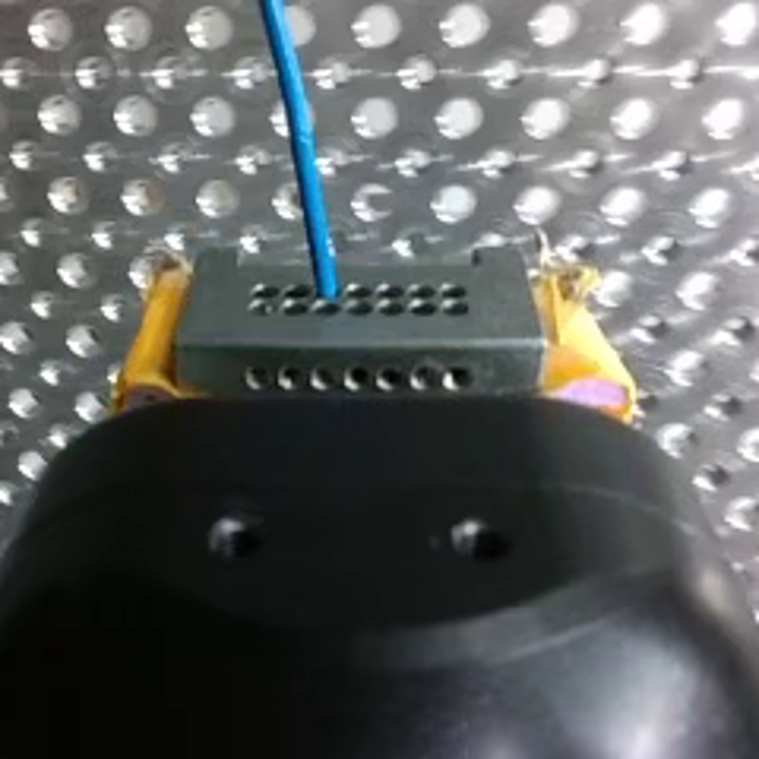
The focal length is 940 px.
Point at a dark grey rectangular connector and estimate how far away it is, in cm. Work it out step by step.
Position in the image: (428, 327)
Edges: (181, 322), (539, 322)
Apparent span = 539 - 181 = 358 px
Actual span ≈ 4.2 cm
Distance from the camera = focal length · actual span / apparent span = 940 · 4.2 / 358 = 11.0 cm
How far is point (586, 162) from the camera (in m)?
0.225
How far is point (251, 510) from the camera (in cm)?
7.5
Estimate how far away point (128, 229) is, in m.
0.250
